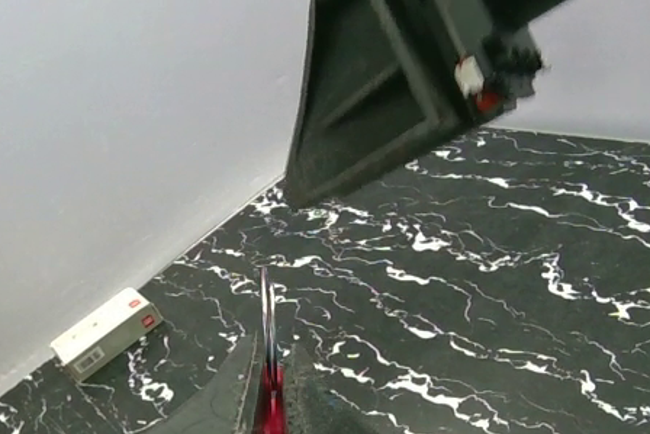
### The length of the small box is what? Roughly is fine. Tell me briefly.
Probably 112 millimeters.

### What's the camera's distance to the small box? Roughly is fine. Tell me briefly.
Somewhere near 625 millimeters.

